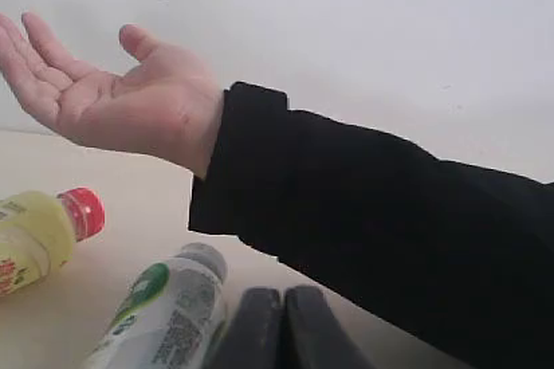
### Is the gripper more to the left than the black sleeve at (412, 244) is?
Yes

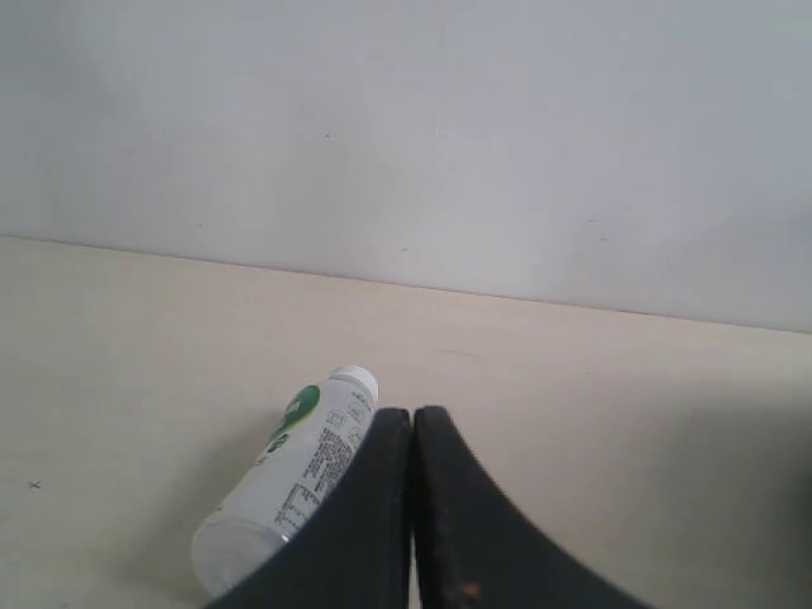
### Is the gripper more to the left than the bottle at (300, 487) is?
No

